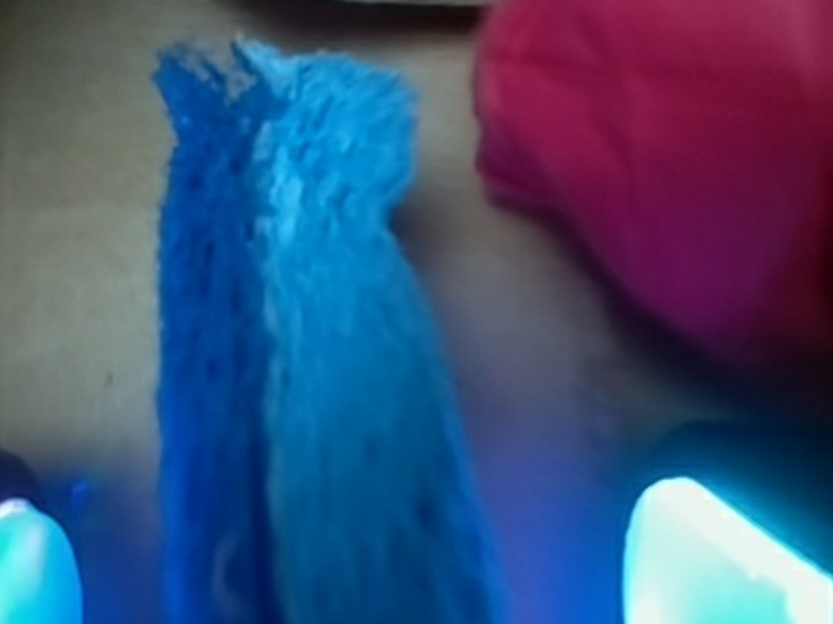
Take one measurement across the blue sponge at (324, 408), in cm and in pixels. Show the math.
True size ≈ 1.9 cm
Endpoints: (160, 426), (452, 395)
Apparent size = √((452 − 160)² + (426 − 395)²) = 294 px
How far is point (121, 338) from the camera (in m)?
0.076
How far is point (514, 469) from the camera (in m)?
0.075
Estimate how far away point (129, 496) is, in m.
0.072
